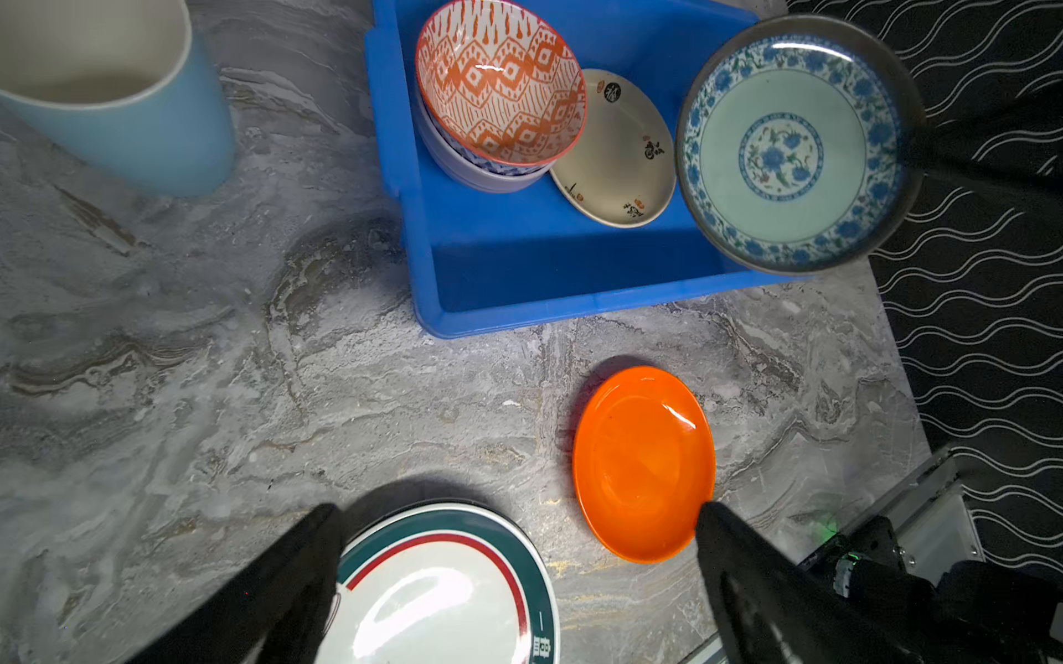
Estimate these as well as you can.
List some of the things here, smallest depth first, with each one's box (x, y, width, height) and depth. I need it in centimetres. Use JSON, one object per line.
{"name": "blue floral plate", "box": [677, 17, 245, 257], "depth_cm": 24.6}
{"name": "white plate with green rim", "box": [316, 503, 244, 161], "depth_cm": 25.3}
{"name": "orange patterned bowl", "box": [415, 0, 171, 175], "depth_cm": 28.9}
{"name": "blue plastic bin", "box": [365, 0, 421, 338], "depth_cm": 30.9}
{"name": "orange plate", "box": [573, 366, 143, 197], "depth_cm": 33.9}
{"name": "cream floral plate", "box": [551, 69, 125, 159], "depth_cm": 37.9}

